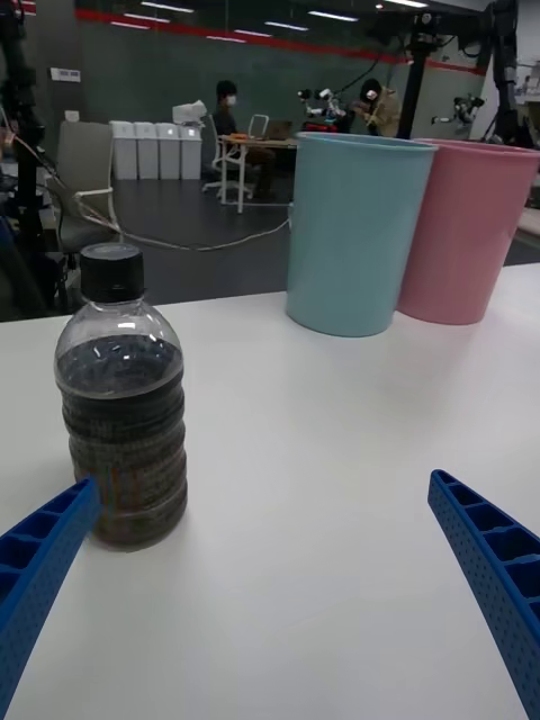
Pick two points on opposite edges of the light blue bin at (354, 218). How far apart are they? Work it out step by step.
Physical size ≈ 14.4 cm
Edges: (291, 231), (411, 240)
Size in pixels = √((411 - 291)² + (240 - 231)²) = 120 px
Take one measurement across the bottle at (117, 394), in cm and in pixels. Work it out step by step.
Physical size ≈ 6.2 cm
Edges: (61, 396), (182, 392)
Size in pixels = √((182 - 61)² + (396 - 392)²) = 121 px
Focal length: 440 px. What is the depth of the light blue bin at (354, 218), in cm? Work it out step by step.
Distance from the camera = focal length · physical size / size in pixels = 440 · 14.4 / 120 = 52.8 cm
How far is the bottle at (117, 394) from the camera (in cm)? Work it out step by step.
Distance from the camera = focal length · physical size / size in pixels = 440 · 6.2 / 121 = 22.5 cm
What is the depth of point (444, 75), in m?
6.64
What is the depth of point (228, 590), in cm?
25.2
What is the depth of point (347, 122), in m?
5.40
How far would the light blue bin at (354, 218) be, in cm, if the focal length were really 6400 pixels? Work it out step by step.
Distance from the camera = focal length · physical size / size in pixels = 6400 · 14.4 / 120 = 768.0 cm
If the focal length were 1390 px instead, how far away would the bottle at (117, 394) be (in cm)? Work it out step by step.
Distance from the camera = focal length · physical size / size in pixels = 1390 · 6.2 / 121 = 71.2 cm
